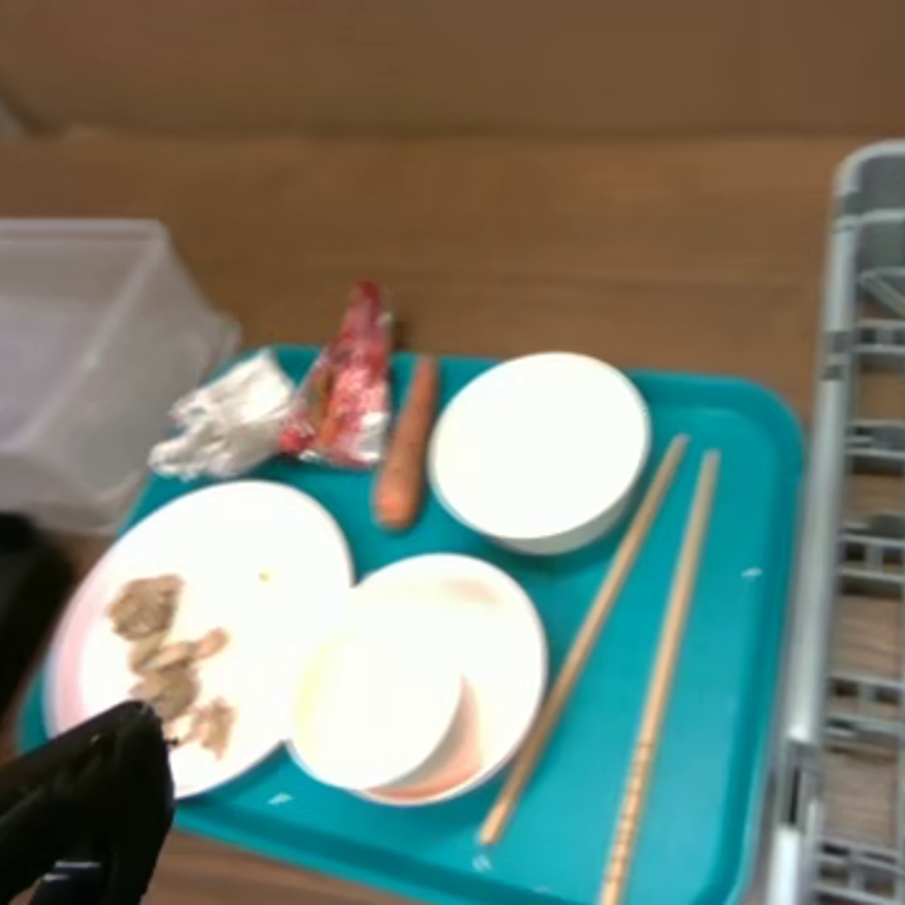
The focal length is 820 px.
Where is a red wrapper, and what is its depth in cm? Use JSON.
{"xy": [335, 436], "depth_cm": 52.7}
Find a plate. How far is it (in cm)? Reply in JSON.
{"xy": [250, 541], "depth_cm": 50.0}
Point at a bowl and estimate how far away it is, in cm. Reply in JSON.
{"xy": [541, 438], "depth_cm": 46.3}
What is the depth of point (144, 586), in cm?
50.0
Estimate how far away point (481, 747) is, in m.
0.359
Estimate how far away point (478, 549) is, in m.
0.470
